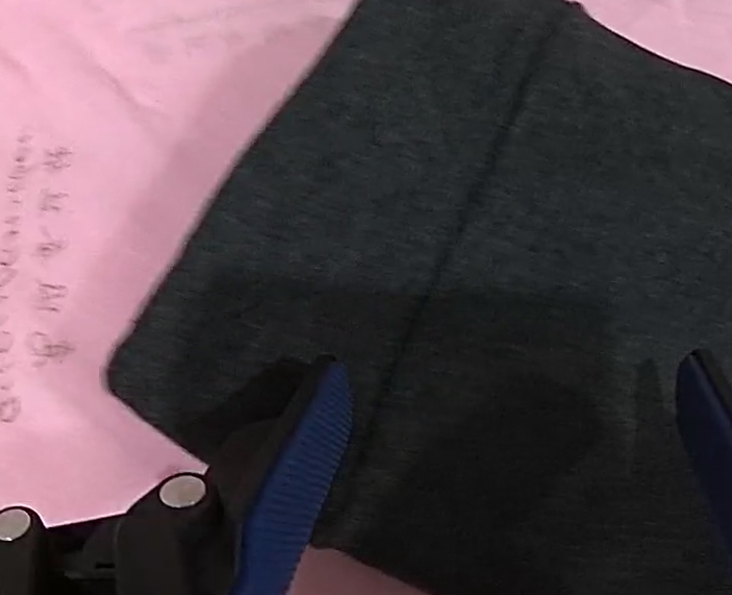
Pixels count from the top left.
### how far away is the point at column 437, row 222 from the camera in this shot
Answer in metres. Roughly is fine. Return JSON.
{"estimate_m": 0.14}

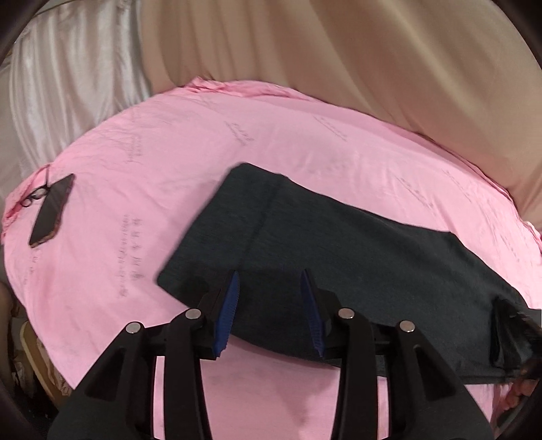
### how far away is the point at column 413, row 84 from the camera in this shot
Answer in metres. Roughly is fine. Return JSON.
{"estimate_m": 0.29}

